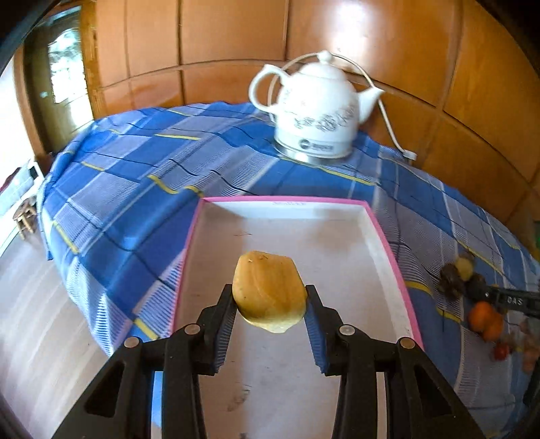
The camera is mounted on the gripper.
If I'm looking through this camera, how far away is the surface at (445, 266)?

Looks like 18.2 centimeters.

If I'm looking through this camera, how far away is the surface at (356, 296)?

Looks like 17.9 centimeters.

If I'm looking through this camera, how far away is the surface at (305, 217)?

Looks like 23.8 centimeters.

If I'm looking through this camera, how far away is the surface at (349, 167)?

Looks like 33.6 centimeters.

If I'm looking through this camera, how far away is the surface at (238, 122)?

Looks like 41.9 centimeters.

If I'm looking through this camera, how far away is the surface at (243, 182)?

Looks like 28.6 centimeters.

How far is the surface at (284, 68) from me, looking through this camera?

The camera is 38.5 centimeters from the surface at (284, 68).

